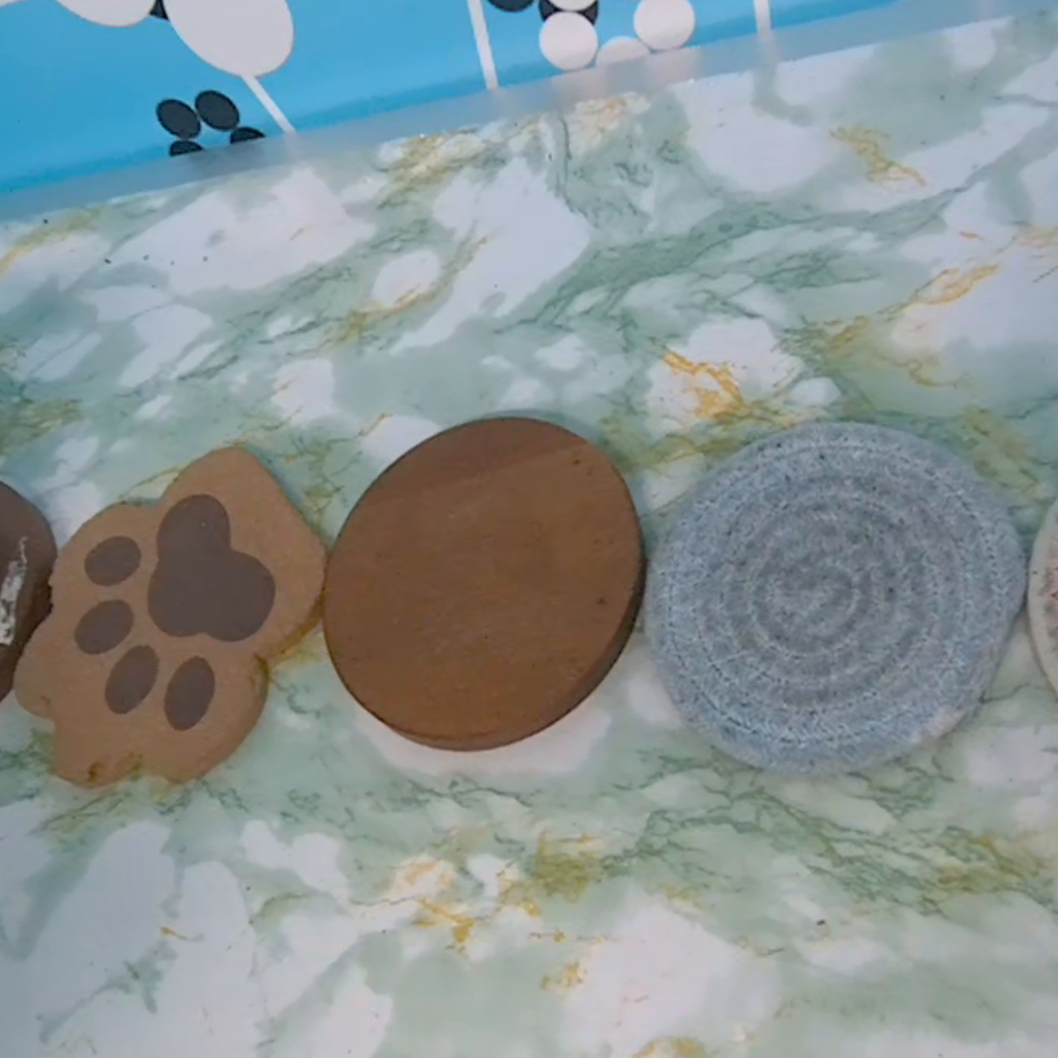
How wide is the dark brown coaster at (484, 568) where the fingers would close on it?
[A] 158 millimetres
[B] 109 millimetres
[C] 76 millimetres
B
